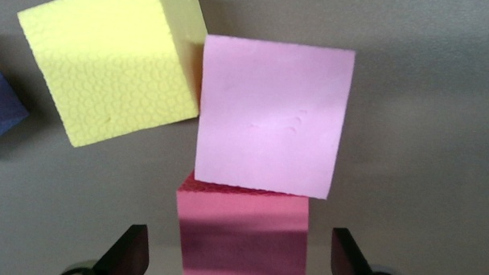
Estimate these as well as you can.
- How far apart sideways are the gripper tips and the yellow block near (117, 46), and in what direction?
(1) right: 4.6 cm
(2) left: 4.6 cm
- 2
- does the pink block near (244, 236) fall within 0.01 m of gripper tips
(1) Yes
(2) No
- 2
